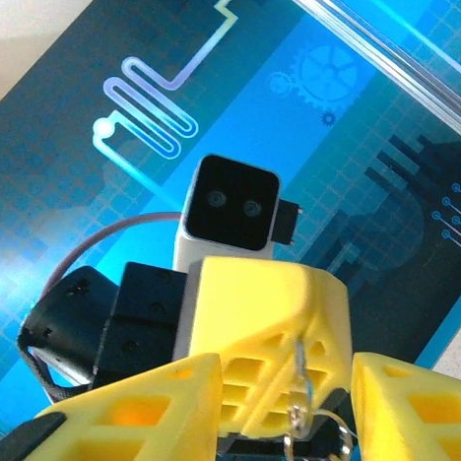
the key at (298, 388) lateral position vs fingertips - 0.4 centimeters to the right
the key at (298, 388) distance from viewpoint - 10.9 centimeters
